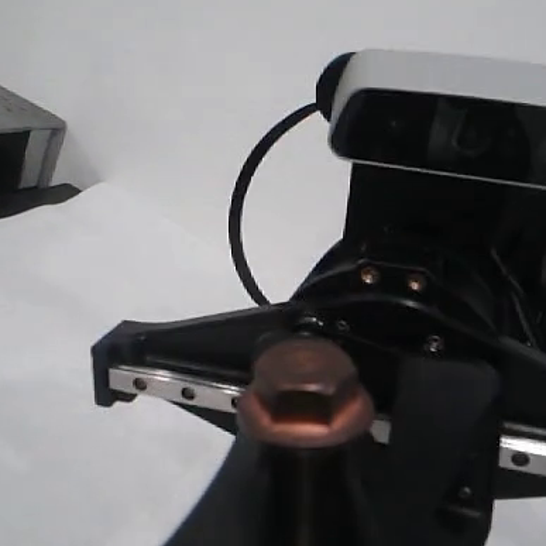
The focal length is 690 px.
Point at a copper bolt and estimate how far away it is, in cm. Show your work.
Pixel: (304, 399)
Edges: (244, 392), (367, 392)
Span in the image = 367 − 244 = 123 px
Real span ≈ 1.9 cm
Depth = focal length × real span ÷ span in the image = 690 × 1.9 ÷ 123 = 10.7 cm
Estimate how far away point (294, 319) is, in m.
0.19
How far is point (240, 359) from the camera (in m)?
0.19
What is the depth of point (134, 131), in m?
0.81
